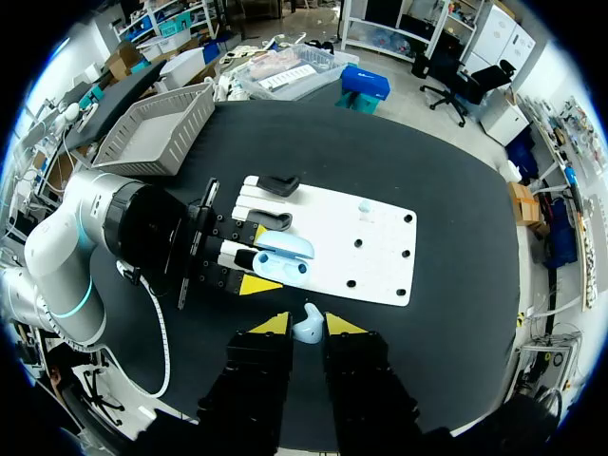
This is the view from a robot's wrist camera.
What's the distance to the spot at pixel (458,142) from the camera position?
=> Approximately 138.6cm.
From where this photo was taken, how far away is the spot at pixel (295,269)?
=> It's roughly 16.5cm from the lens.
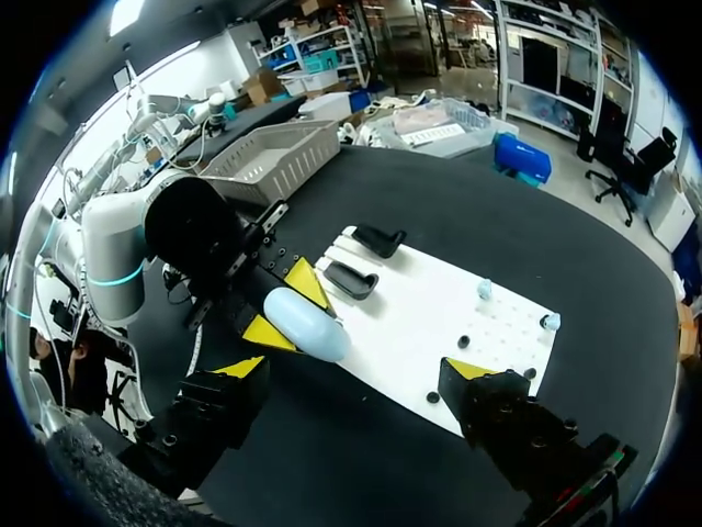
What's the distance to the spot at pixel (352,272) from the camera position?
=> Approximately 24.5cm.
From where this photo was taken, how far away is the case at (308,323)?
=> It's roughly 11.1cm from the lens.
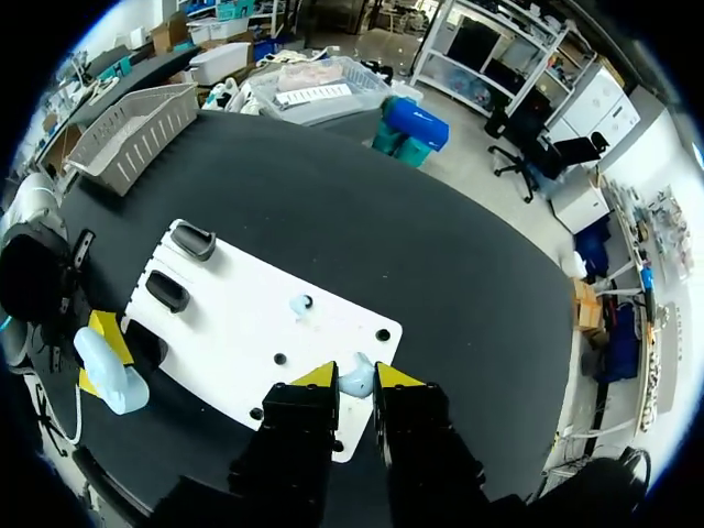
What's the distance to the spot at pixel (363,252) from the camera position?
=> Approximately 26.2cm.
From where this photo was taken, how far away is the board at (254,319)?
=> It's roughly 20.5cm from the lens.
